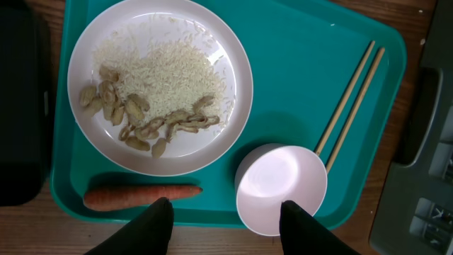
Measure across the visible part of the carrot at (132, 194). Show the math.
Real size ≈ 12.5 cm
Opposite edges: (83, 201), (198, 187)
Size in the image = √((198 - 83)² + (201 - 187)²) = 116 px
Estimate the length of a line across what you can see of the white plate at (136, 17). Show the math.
Real size ≈ 18.4 cm
Opposite edges: (68, 87), (252, 87)
Size in the image = 252 - 68 = 184 px
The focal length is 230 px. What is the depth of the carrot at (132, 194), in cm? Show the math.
Depth = focal length × real size / size in the image = 230 × 12.5 / 116 = 24.8 cm
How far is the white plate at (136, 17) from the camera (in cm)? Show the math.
Depth = focal length × real size / size in the image = 230 × 18.4 / 184 = 23.0 cm
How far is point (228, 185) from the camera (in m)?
0.31
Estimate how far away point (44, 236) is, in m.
0.26
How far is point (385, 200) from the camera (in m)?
0.38
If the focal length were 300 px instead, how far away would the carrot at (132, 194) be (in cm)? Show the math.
Depth = focal length × real size / size in the image = 300 × 12.5 / 116 = 32.3 cm
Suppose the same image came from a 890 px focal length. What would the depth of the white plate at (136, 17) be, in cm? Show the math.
Depth = focal length × real size / size in the image = 890 × 18.4 / 184 = 89.0 cm
